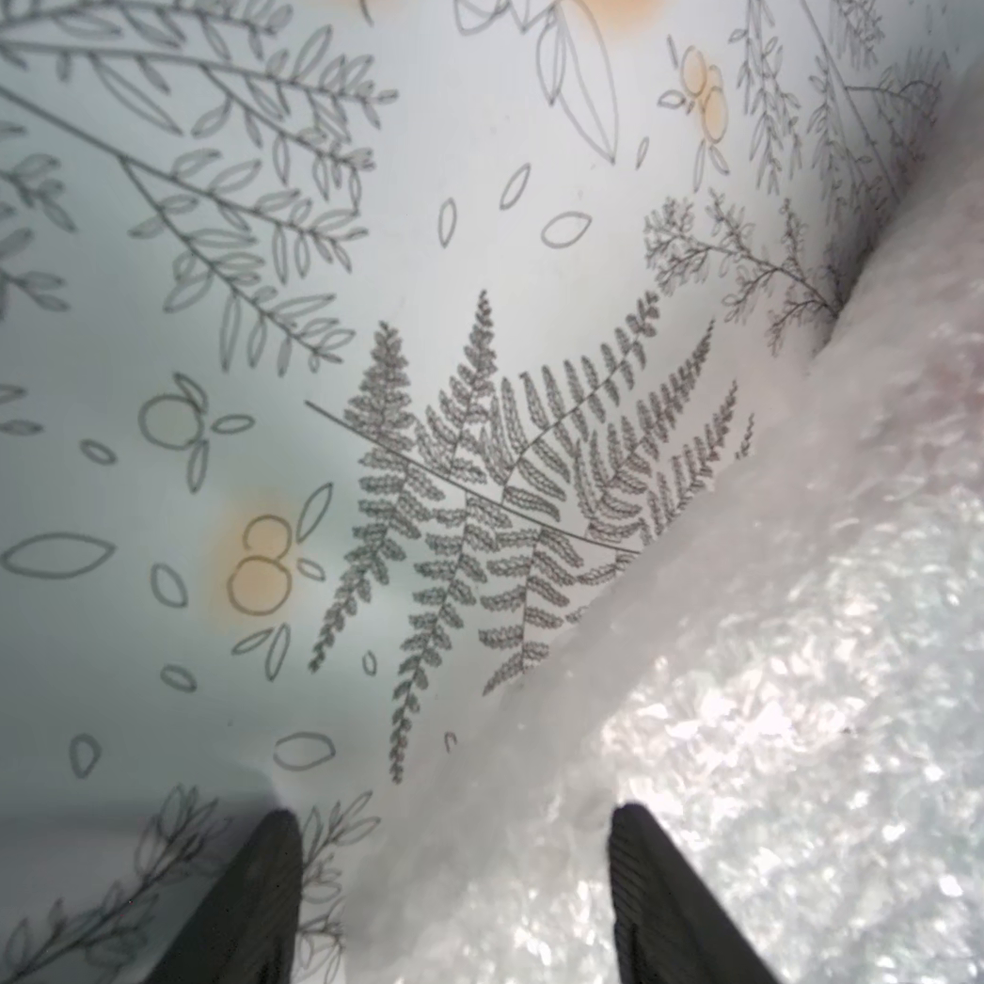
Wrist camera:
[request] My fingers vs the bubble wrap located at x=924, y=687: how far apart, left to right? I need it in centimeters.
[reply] Right 8.9 cm.
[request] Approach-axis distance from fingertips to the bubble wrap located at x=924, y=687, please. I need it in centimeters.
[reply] 2.7 cm.
